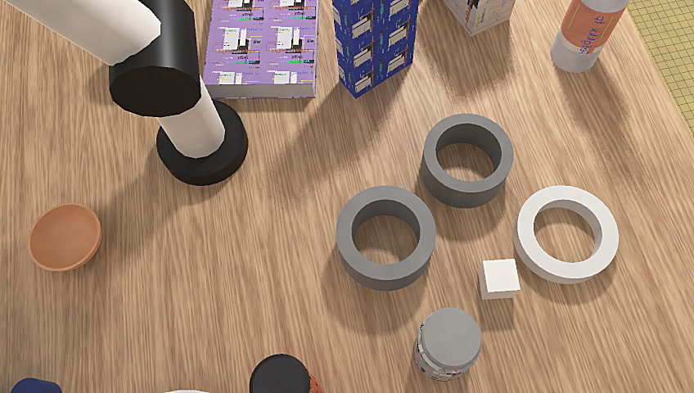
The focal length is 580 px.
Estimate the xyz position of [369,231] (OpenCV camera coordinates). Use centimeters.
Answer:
(2.7, 4.1, 68.9)

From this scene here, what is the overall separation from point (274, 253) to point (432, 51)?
34.9cm

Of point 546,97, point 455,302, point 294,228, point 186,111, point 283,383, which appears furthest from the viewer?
point 546,97

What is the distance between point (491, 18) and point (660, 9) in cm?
109.4

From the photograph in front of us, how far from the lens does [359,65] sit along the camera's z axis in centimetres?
70.4

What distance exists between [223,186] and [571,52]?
1.542ft

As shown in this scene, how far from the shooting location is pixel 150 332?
2.138ft

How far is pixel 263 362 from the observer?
504 millimetres

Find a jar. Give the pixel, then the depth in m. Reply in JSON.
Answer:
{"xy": [447, 344], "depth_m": 0.541}

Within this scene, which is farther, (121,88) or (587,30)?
(587,30)

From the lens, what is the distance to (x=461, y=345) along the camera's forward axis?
540 mm

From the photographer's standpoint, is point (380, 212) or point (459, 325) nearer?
point (459, 325)

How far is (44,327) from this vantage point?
65.9 centimetres

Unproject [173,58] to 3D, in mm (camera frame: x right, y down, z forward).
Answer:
(-157, -125, 524)

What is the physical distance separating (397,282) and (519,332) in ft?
0.475

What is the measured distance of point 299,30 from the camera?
76.9cm

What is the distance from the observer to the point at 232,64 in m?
0.752

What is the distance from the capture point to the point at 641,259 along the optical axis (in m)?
0.661
